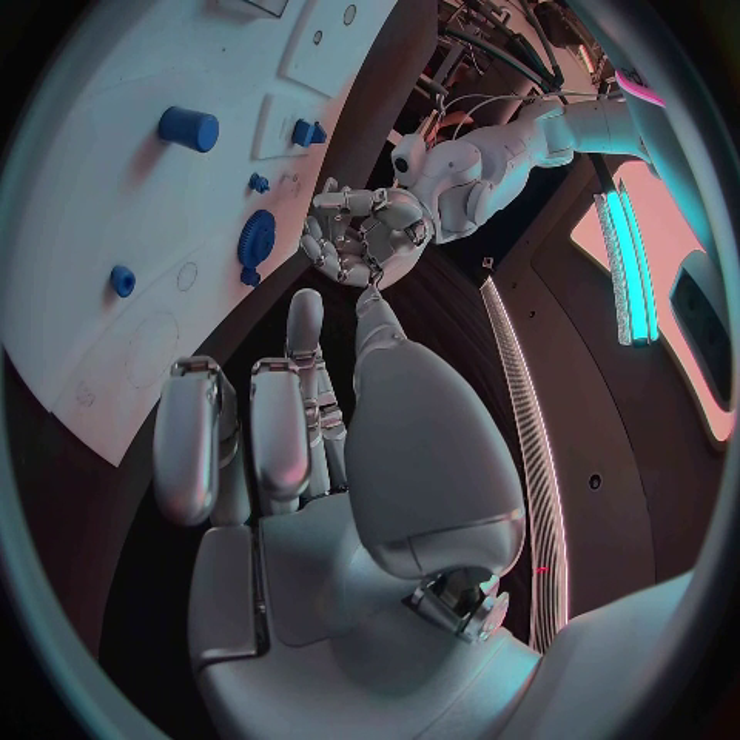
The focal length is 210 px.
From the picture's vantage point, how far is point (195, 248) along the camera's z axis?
0.137m

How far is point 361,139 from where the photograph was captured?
354 millimetres

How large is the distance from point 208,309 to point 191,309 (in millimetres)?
31

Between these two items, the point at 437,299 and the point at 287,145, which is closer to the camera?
the point at 287,145

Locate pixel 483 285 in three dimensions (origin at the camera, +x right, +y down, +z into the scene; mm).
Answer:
(1778, -992, 2717)

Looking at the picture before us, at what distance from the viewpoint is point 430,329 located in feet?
4.417

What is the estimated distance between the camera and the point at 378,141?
459 millimetres

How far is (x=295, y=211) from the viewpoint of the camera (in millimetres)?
295

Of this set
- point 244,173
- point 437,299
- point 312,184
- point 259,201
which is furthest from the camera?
point 437,299

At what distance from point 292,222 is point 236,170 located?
0.181 meters

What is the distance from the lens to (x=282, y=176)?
0.675ft

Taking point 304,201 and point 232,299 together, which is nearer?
point 232,299

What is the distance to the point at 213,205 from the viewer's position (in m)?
0.133

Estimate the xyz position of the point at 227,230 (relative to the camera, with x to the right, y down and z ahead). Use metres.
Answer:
(-0.141, -0.114, 0.169)

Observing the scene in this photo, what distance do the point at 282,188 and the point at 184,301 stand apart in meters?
0.168

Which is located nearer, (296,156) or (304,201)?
(296,156)

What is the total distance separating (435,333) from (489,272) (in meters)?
2.078

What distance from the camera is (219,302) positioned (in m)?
0.216

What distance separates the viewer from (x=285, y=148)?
0.170 m

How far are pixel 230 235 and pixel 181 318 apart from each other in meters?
0.086

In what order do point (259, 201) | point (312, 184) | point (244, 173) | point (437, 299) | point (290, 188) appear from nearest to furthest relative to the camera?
point (244, 173), point (259, 201), point (290, 188), point (312, 184), point (437, 299)

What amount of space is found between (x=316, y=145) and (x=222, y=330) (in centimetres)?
25.2

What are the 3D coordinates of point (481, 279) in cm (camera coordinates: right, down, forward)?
(175.0, -106.3, 270.2)
